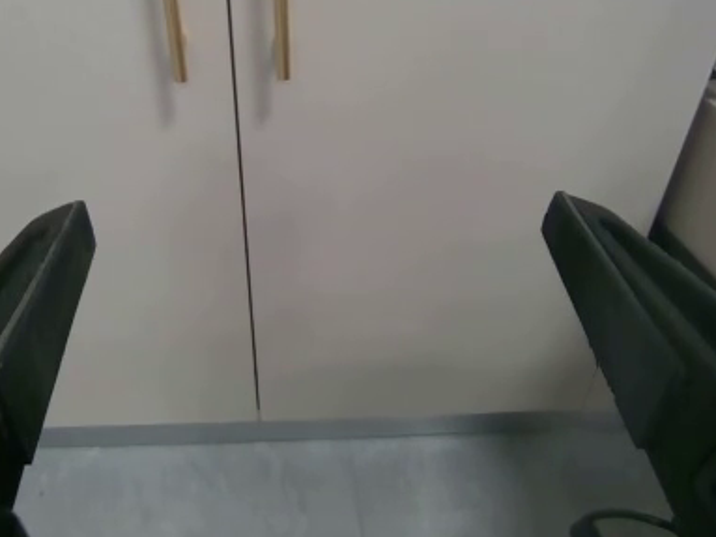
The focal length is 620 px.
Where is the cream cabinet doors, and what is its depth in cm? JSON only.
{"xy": [430, 182], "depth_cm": 59.3}
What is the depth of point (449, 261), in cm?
65.5
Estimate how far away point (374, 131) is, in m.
0.557
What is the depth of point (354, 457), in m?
0.900
